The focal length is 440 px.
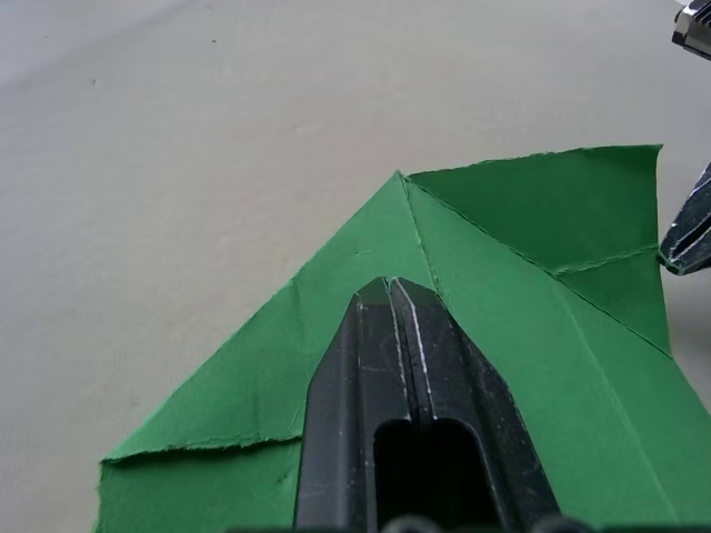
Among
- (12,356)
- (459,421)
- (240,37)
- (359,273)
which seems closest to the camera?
(459,421)

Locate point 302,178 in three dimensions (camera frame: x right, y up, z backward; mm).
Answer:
(-15, 24, -121)

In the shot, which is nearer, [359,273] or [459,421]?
[459,421]

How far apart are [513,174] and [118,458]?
112 millimetres

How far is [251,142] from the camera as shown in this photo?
4.96 inches

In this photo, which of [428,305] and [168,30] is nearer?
[428,305]

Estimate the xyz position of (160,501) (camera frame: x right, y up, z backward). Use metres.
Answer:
(-0.032, -0.039, -0.072)

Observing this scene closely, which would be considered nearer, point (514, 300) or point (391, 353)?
point (391, 353)

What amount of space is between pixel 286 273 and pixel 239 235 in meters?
0.016

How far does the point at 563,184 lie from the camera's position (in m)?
0.121

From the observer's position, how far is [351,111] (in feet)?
0.473

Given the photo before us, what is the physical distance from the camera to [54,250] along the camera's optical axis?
96 millimetres

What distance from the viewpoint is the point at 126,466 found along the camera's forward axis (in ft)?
0.242

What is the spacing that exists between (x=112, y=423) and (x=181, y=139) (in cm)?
7.7

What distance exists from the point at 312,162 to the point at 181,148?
3.6cm

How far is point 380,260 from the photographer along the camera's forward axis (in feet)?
0.373

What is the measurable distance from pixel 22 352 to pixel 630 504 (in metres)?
0.129

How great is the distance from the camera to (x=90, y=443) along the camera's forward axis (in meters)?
0.075

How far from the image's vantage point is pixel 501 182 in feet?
0.396

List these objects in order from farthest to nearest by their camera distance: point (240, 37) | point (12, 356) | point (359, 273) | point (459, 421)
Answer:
point (240, 37)
point (359, 273)
point (12, 356)
point (459, 421)

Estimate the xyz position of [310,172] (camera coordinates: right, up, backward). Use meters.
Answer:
(-0.013, 0.026, -0.123)

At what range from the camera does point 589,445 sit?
0.325ft
